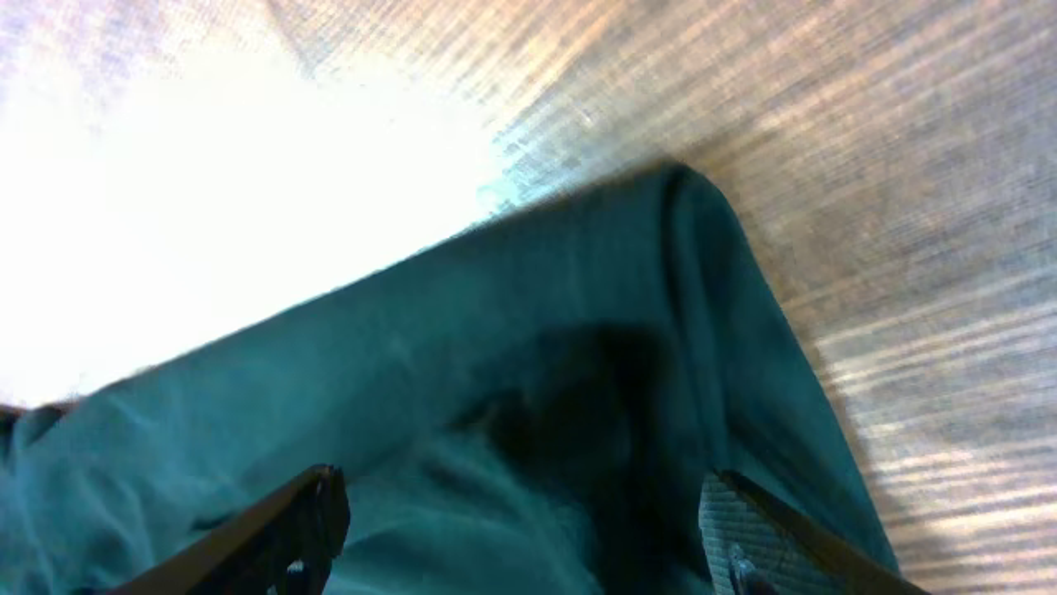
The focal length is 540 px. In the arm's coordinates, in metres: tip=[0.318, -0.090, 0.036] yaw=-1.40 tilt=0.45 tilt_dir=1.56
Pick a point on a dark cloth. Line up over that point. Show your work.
Dark cloth: at (526, 382)
Spot straight below the gripper: (602, 381)
Offset right in the picture ≈ -0.021 m
Offset up in the picture ≈ -0.005 m
Picture right, in the arm's axes = (cos(yaw), sin(yaw)) = (cos(-1.40), sin(-1.40)) = (0.170, -0.985)
Picture up, in the arm's axes = (-sin(yaw), cos(yaw)) = (0.985, 0.170)
Move = offset right × picture right + offset up × picture up = -0.021 × (0.170, -0.985) + (-0.005) × (0.985, 0.170) = (-0.008, 0.020) m
Goal = tip + move = (0.318, -0.090) + (-0.008, 0.020) = (0.310, -0.070) m
Distance to move = √((-0.008)² + 0.020²) = 0.022 m
Lined up to begin with (within 0.02 m)? 0.022 ≥ 0.02, so no
